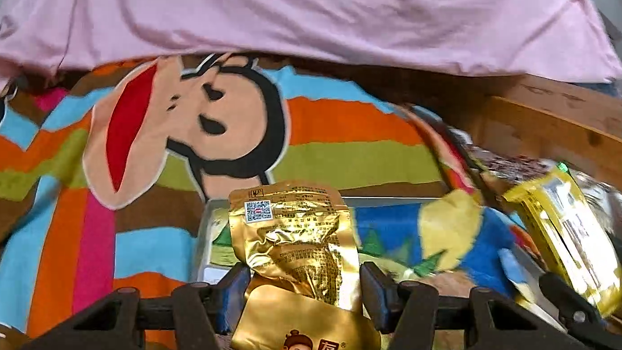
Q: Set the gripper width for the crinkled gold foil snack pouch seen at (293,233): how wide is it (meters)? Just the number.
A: 0.055
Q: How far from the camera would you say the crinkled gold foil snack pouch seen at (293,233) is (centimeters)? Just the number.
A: 15.0
